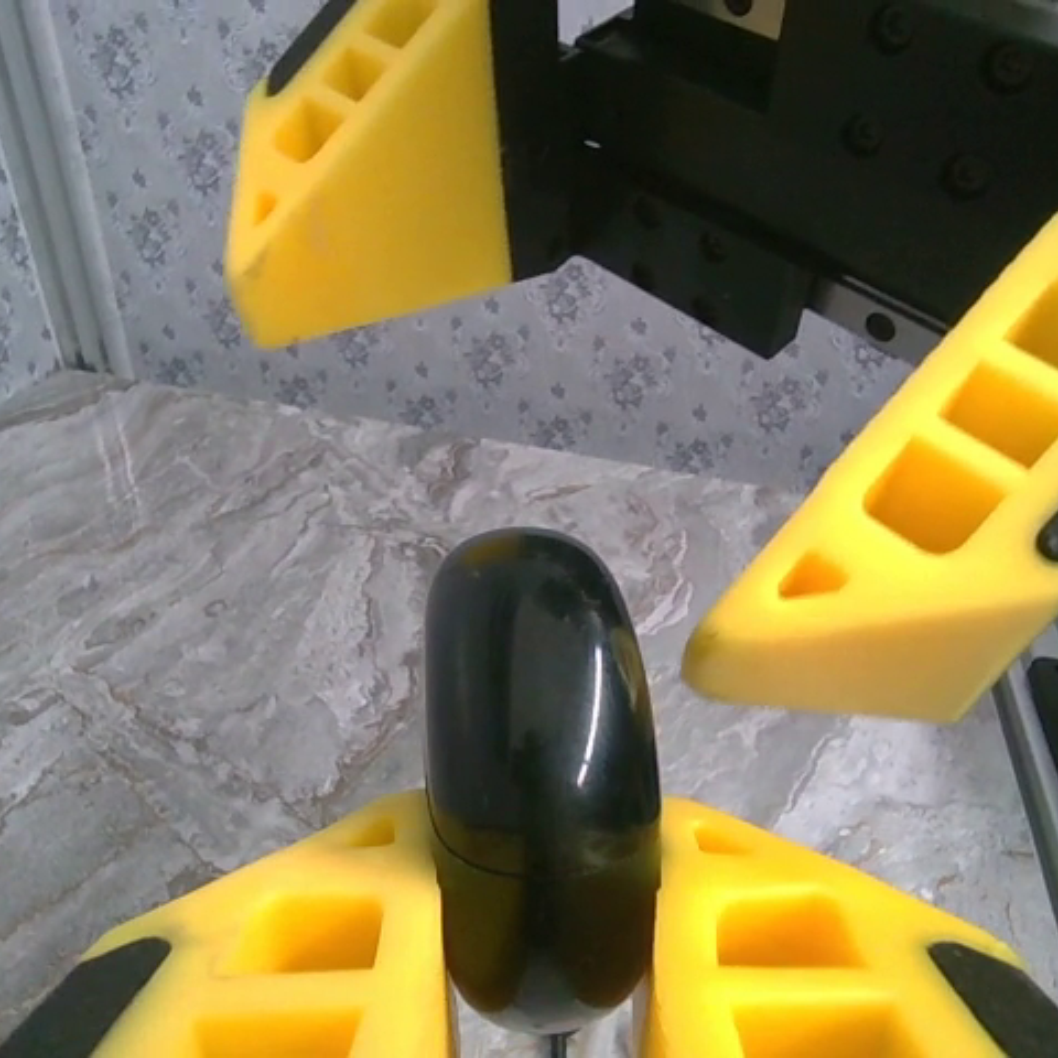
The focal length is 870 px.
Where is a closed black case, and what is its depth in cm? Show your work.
Pixel: (538, 752)
Endpoints: (426, 783), (657, 776)
Size in pixels = √((657 − 426)² + (783 − 776)²) = 231 px
True size ≈ 1.9 cm
Depth = focal length × true size / size in pixels = 870 × 1.9 / 231 = 7.2 cm
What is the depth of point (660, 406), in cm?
69.7
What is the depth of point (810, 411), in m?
0.671
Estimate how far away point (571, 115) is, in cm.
16.4
